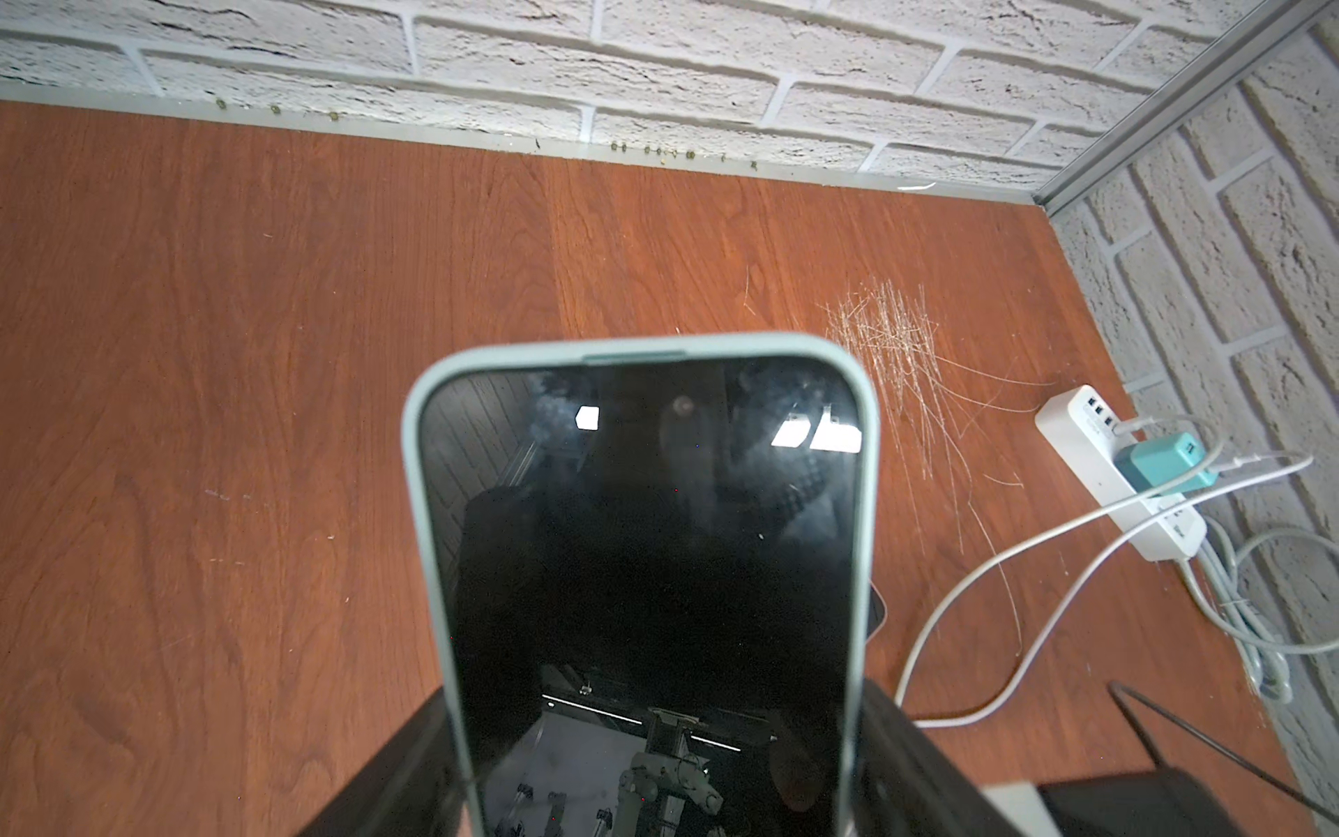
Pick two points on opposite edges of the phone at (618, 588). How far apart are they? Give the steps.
True size: about 7.3 cm
Endpoints: (428, 593), (868, 582)
Apparent size = sqrt((868 - 428)^2 + (593 - 582)^2) = 440 px
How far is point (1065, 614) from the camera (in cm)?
39.0
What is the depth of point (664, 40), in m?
0.37
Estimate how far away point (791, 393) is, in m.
0.07
